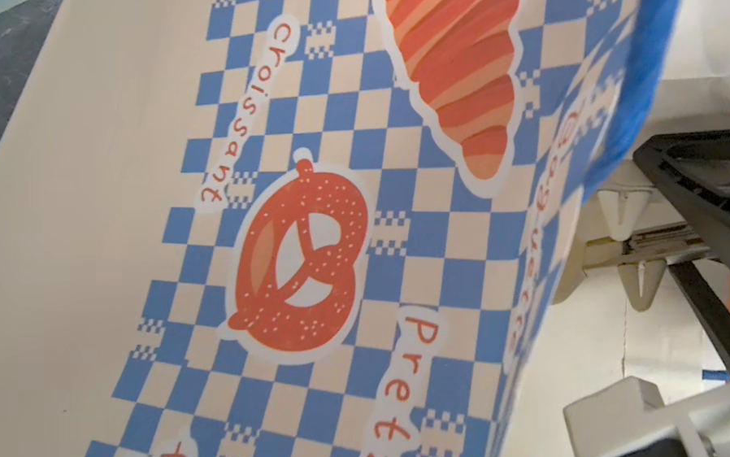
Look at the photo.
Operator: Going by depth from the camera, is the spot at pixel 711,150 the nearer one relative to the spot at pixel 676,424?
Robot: No.
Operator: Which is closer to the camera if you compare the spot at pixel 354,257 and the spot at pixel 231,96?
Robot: The spot at pixel 354,257.
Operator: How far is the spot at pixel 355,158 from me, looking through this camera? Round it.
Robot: 0.18 m.
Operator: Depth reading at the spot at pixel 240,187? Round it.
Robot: 0.20 m.
